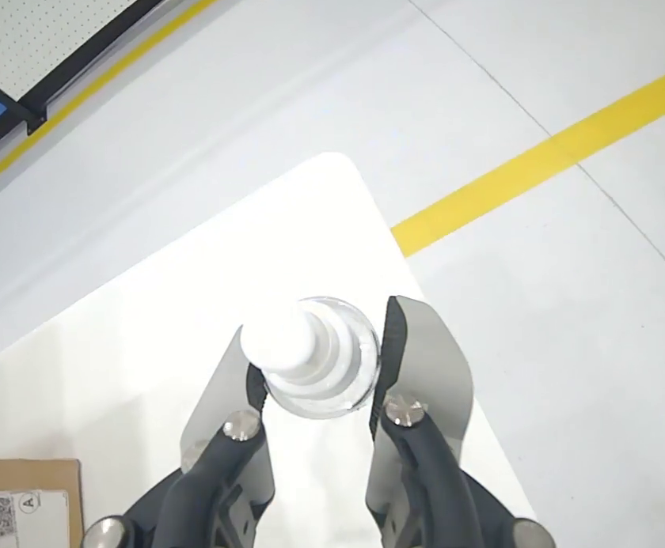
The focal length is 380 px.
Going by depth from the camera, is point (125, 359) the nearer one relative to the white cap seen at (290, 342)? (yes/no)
no
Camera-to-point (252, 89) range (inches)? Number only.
58.4
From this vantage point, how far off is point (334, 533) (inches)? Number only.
8.6
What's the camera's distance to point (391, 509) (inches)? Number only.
3.3
